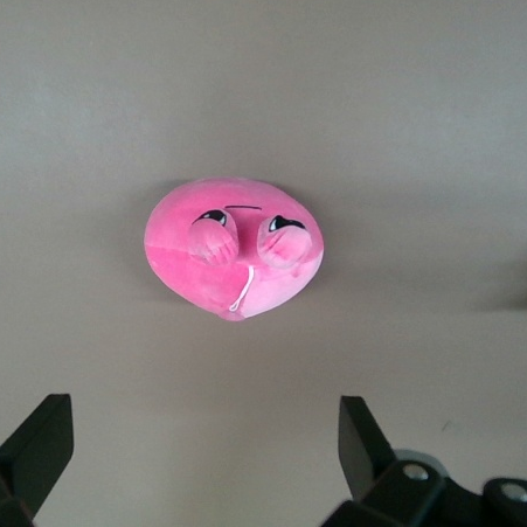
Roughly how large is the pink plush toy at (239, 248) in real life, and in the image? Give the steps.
Physical size ≈ 17.0 cm
Opposite edges: (164, 198), (300, 289)
Size in pixels = √((300 − 164)² + (289 − 198)²) = 164 px
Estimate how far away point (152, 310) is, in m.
0.583
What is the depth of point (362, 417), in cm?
13.8
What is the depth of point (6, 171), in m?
0.539
